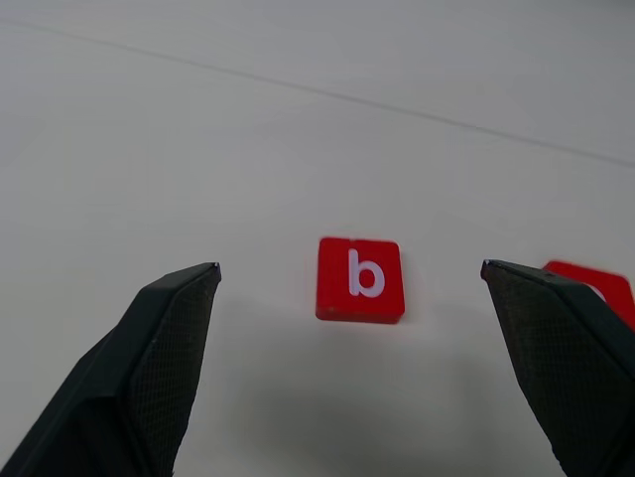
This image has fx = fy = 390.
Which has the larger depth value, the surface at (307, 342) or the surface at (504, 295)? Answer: surface at (307, 342)
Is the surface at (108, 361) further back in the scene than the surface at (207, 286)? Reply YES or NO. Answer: NO
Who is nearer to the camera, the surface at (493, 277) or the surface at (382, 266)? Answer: surface at (493, 277)
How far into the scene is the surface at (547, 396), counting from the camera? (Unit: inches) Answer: 2.9
